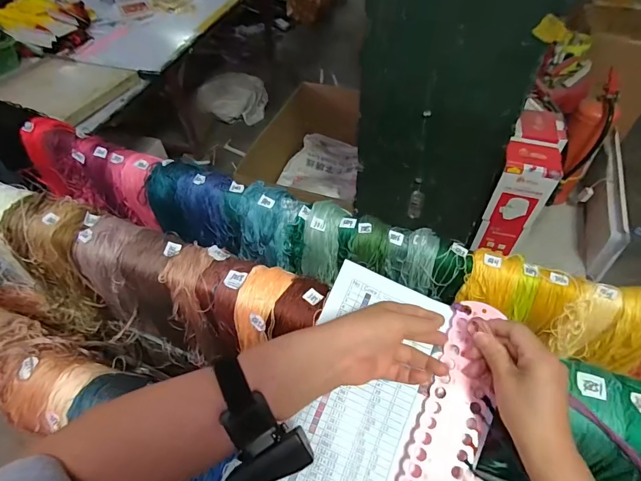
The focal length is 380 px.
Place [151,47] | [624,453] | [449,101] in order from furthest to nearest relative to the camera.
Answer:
1. [151,47]
2. [449,101]
3. [624,453]

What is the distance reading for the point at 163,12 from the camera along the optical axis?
6.819ft

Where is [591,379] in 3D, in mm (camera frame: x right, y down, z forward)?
(285, 146, 397)

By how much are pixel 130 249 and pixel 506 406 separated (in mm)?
483

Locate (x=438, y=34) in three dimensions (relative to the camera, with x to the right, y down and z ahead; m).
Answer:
(0.257, -0.448, 0.828)

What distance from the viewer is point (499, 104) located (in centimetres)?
86.2

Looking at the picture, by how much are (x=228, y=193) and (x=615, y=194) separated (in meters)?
1.259

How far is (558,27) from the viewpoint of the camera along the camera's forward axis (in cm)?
71.8

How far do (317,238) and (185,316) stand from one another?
238mm

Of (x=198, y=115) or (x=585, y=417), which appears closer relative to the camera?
(x=585, y=417)

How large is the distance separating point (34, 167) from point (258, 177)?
84.3 centimetres

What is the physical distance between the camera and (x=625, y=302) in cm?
54.3

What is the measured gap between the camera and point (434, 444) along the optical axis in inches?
15.38

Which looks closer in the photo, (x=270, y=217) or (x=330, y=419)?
(x=330, y=419)

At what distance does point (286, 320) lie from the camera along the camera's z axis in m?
0.458

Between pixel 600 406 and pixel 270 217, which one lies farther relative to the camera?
pixel 270 217

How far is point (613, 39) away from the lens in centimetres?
152.2

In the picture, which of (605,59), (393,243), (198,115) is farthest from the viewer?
(198,115)

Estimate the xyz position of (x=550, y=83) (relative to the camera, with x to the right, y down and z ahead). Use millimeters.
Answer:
(771, -526, 1269)

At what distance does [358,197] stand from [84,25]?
5.458 ft

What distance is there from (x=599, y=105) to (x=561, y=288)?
996 mm

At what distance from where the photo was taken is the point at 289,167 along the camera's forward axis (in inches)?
69.62

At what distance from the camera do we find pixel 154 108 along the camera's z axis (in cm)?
168.9
